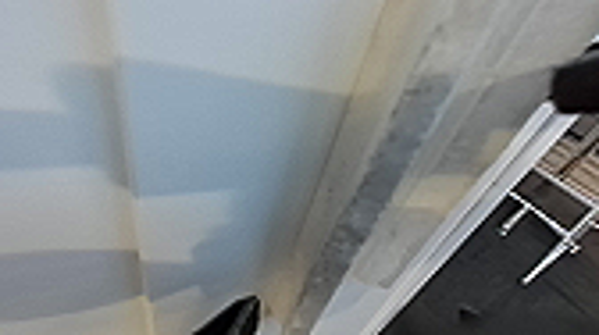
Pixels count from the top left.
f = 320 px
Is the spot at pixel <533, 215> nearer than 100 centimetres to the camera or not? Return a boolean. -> false
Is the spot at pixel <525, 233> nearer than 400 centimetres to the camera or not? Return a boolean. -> true
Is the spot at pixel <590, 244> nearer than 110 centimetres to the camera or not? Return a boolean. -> false
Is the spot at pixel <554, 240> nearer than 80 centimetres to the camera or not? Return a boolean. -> false
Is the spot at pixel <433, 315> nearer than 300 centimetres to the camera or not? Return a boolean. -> true
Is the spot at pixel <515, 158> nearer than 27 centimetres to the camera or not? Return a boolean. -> false
